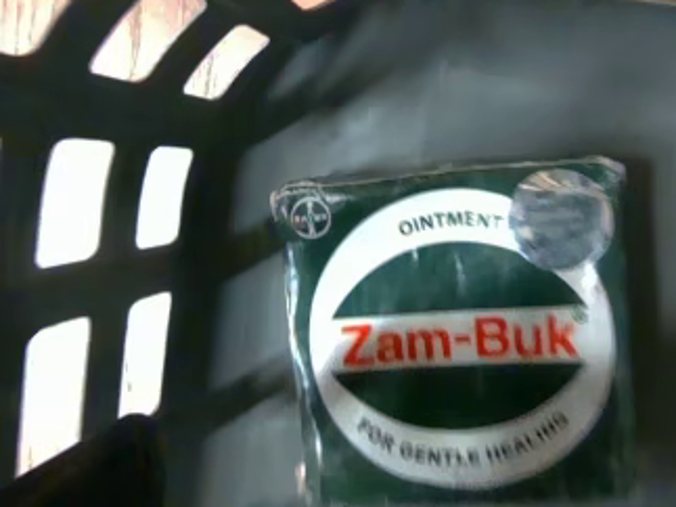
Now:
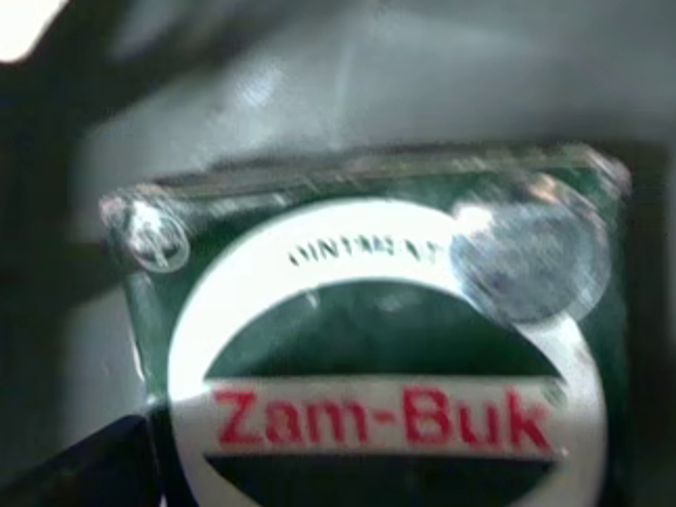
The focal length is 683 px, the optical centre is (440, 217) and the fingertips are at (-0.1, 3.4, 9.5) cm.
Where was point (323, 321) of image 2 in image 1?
[421, 272]
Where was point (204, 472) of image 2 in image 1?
[332, 386]
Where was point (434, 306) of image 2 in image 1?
[498, 259]
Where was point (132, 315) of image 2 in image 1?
[288, 272]
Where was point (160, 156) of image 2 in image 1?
[293, 170]
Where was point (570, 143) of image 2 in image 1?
[583, 157]
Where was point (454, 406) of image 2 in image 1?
[511, 328]
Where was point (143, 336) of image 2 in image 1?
[294, 287]
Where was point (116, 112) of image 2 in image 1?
[266, 138]
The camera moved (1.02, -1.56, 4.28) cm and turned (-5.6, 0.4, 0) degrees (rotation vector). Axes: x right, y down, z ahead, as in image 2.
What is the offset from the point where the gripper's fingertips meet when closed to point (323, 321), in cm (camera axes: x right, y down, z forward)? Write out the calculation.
In image 1: (421, 272)
Lens distortion: small
Without the rotation = (421, 272) rotated by (5.6, -0.4, 0) degrees = (416, 205)
Shift in y = 205 - 321 = -116 px
Pixels from centre = 205 - 217 = -12 px
Depth = (focal length * move down - pixels from centre * move ahead) / shift = (683 * (-1.56) - (-12) * 4.28) / (-116) = (-1065.48 - (-51.36)) / (-116) = -1014.12 / (-116) = 8.7 cm
Right of the camera = (x - centre x) * depth / focal length = (323 - 440) * 8.7 / 683 = -1.5 cm
Down from the camera = (y - centre y) * depth / focal length = (321 - 217) * 8.7 / 683 = 1.3 cm
From the fingertips = (right, down, depth) - fingertips = (-1.5, 1.3, 8.7) - (-0.1, 3.4, 9.5) = (-1.4, -2.1, -0.8) cm
Between the fingers? no
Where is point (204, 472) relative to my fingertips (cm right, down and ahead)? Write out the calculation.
In image 1: (332, 386)
Lens distortion: small
Without the rotation = (332, 386) rotated by (5.6, -0.4, 0) degrees = (329, 317)
Shift in y = 317 - 472 = -155 px
Pixels from centre = 317 - 217 = 100 px
Depth = (focal length * move down - pixels from centre * move ahead) / shift = (683 * (-1.56) - 100 * 4.28) / (-155) = (-1065.48 - 428) / (-155) = -1493.48 / (-155) = 9.6 cm
Right of the camera = (x - centre x) * depth / focal length = (204 - 440) * 9.6 / 683 = -3.3 cm
Down from the camera = (y - centre y) * depth / focal length = (472 - 217) * 9.6 / 683 = 3.6 cm
From the fingertips = (right, down, depth) - fingertips = (-3.3, 3.6, 9.6) - (-0.1, 3.4, 9.5) = (-3.2, 0.2, 0.1) cm
Between the fingers? maybe
